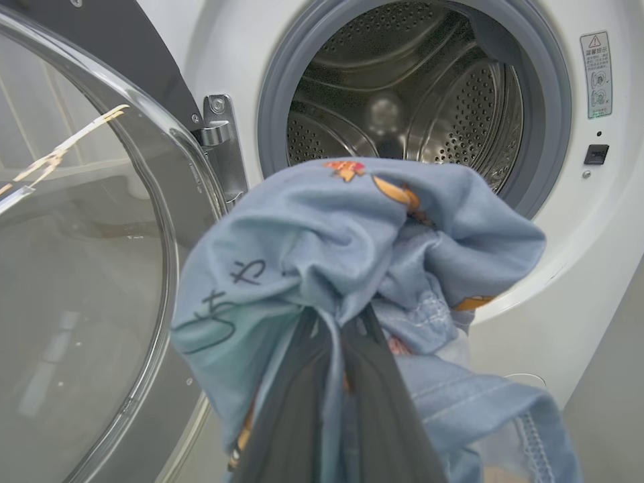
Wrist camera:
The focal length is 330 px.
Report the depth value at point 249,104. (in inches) 13.6 in
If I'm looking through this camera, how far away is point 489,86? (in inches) 24.2 in
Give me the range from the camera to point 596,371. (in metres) 0.619 m
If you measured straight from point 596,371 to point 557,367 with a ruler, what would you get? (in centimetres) 24.7 cm
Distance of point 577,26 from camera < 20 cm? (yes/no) No
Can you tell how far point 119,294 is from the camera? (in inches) 10.5 in
